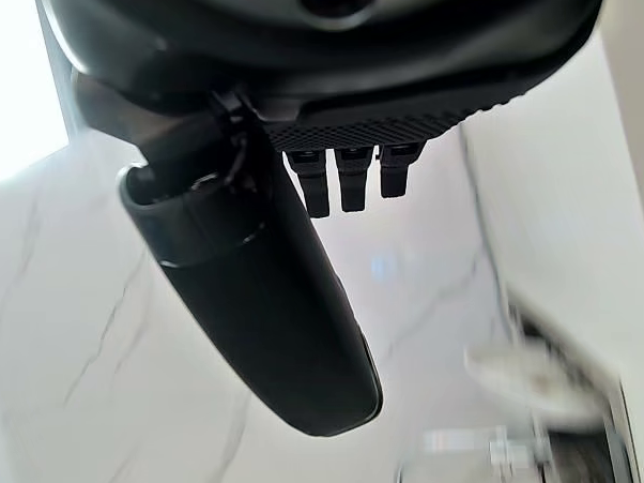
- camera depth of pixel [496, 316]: 0.647 metres.
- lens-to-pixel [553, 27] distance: 0.047 metres.
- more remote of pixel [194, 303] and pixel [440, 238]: Pixel [440, 238].
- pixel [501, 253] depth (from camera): 0.643 metres.
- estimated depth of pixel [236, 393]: 0.746 metres.
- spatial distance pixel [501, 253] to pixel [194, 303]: 0.692 metres.
